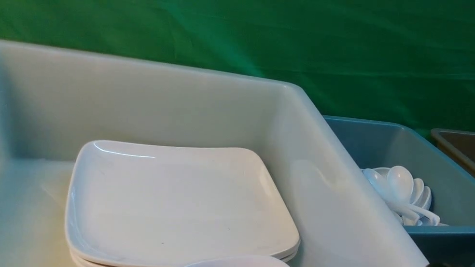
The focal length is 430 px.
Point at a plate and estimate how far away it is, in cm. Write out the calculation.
Pixel: (173, 206)
Opposite edges: (67, 202), (289, 214)
Size in pixels = √((289 − 67)² + (214 − 202)²) = 222 px
True size ≈ 23.3 cm
Distance = focal length × true size ÷ size in pixels = 430 × 23.3 ÷ 222 = 45.1 cm
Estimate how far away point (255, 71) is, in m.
0.605
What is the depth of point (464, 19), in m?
0.663
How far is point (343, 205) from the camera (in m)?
0.404
